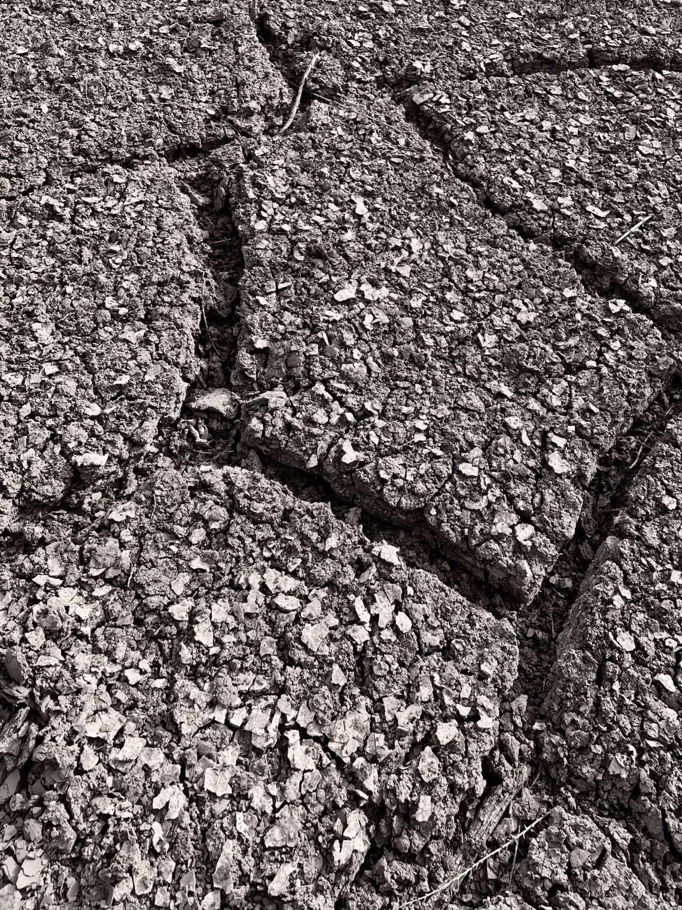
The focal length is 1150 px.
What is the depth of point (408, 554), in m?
0.746
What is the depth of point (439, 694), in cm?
69.1
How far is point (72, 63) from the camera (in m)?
0.925
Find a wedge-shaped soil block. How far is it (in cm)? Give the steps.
Pixel: (426, 346)
Opposite edges: (255, 149), (575, 521)
Size in pixels = sqrt((575 - 255)^2 + (521 - 149)^2) = 491 px
Actual size ≈ 34.5 cm
Depth = focal length * actual size / size in pixels = 1150 * 34.5 / 491 = 80.8 cm
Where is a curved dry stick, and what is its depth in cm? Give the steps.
Pixel: (299, 94)
Opposite edges: (280, 135), (317, 51)
Size in pixels = sqrt((317 - 280)^2 + (135 - 51)^2) = 92 px
Actual size ≈ 7.4 cm
Depth = focal length * actual size / size in pixels = 1150 * 7.4 / 92 = 92.5 cm
